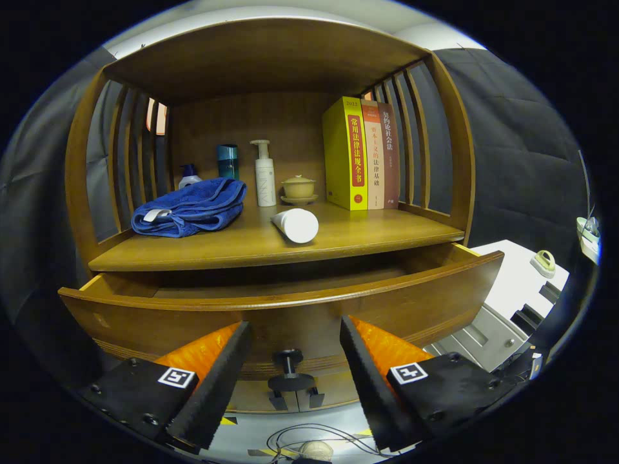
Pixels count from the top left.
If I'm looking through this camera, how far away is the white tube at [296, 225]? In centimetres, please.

22.9 cm

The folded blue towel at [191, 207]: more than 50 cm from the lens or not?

no

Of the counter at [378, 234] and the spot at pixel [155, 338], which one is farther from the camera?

the counter at [378, 234]

